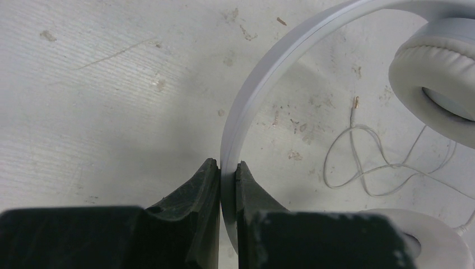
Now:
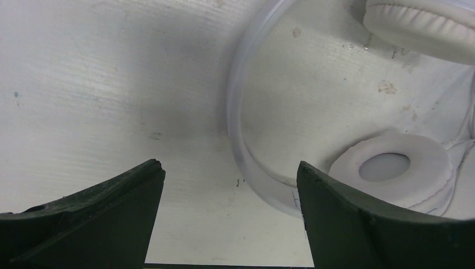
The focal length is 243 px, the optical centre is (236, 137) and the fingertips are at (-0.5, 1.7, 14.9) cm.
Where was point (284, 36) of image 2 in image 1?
[211, 115]
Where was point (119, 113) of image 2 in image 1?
[56, 177]
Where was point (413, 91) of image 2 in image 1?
[314, 158]
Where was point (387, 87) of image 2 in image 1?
[295, 155]
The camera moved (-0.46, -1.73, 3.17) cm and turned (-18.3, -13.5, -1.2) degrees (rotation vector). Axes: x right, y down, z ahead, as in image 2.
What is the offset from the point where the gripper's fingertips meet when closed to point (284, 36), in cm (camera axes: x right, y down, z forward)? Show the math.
Same point in image 1: (211, 115)
Lens distortion: small
Corrected for the turn = (211, 115) rotated by (18.3, 13.5, 1.2) degrees = (271, 31)
Shift in x = 271 − 284 = -13 px
Pixels from centre = 271 − 236 = 35 px
Depth = (focal length × move right − pixels from centre × move ahead) / shift = (243 × (-0.46) − 35 × 3.17) / (-13) = (-111.78 − 110.95) / (-13) = -222.73 / (-13) = 17.1 cm
Right of the camera = (x − centre x) × depth / focal length = (284 − 236) × 17.1 / 243 = 3.4 cm
Down from the camera = (y − centre y) × depth / focal length = (36 − 137) × 17.1 / 243 = -7.1 cm
Offset = (right, down, depth) − fingertips = (3.4, -7.1, 17.1) − (-0.5, 1.7, 14.9) = (3.9, -8.8, 2.2) cm
Between the fingers? no
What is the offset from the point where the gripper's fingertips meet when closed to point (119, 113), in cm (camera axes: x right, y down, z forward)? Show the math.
Same point in image 1: (56, 177)
Lens distortion: small
Corrected for the turn = (56, 177) rotated by (18.3, 13.5, 1.2) degrees = (133, 95)
Shift in y = 95 − 113 = -18 px
Pixels from centre = 95 − 137 = -42 px
Depth = (focal length × move down − pixels from centre × move ahead) / shift = (243 × (-1.73) − (-42) × 3.17) / (-18) = (-420.39 − (-133.14)) / (-18) = -287.25 / (-18) = 16.0 cm
Right of the camera = (x − centre x) × depth / focal length = (119 − 236) × 16.0 / 243 = -7.7 cm
Down from the camera = (y − centre y) × depth / focal length = (113 − 137) × 16.0 / 243 = -1.6 cm
Offset = (right, down, depth) − fingertips = (-7.7, -1.6, 16.0) − (-0.5, 1.7, 14.9) = (-7.2, -3.3, 1.1) cm
Between the fingers? no
